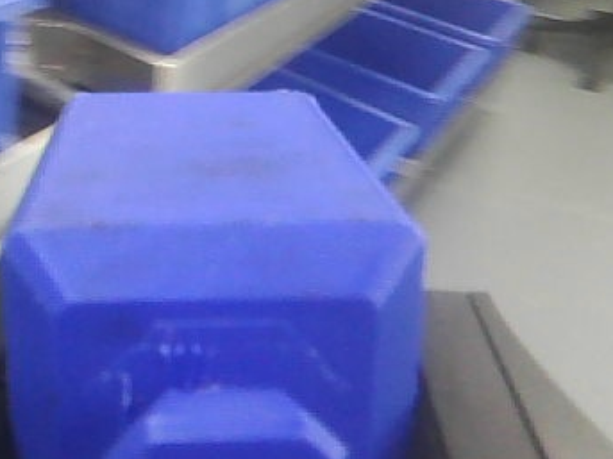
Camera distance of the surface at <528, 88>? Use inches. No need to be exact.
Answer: Depth: 125in.
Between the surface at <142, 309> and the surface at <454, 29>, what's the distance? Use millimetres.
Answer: Close to 2441mm.
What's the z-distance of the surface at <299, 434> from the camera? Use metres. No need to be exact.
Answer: Its depth is about 0.08m.
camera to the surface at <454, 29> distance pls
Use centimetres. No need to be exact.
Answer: It's 242cm away.
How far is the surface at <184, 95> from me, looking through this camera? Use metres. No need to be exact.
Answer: 0.13m or so.
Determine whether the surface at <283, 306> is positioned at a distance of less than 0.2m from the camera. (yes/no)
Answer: Yes
